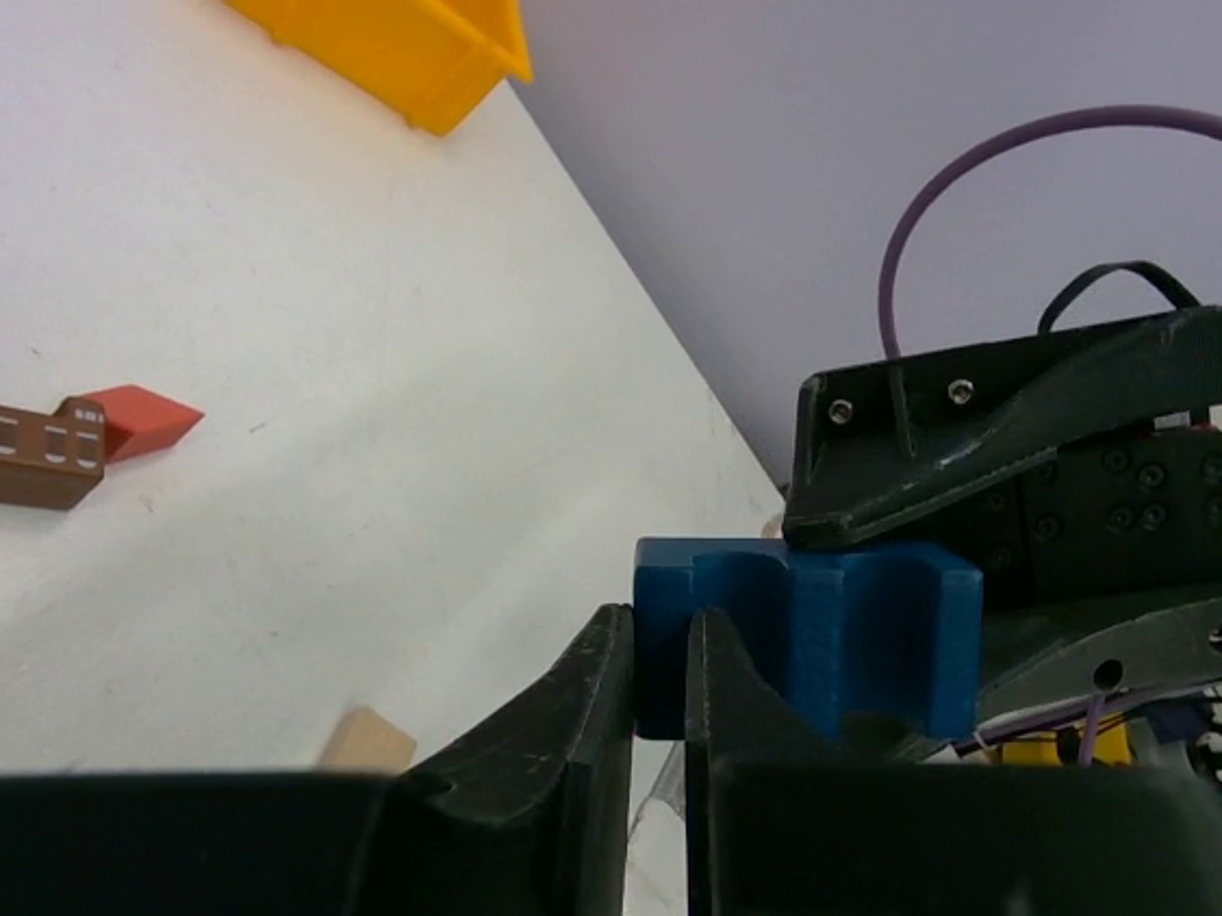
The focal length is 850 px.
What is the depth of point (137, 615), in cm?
30.6
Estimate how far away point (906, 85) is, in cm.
61.3
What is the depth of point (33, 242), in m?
0.329
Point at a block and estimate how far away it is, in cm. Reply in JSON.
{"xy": [862, 630], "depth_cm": 16.0}
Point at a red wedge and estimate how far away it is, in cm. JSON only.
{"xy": [142, 415], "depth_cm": 31.1}
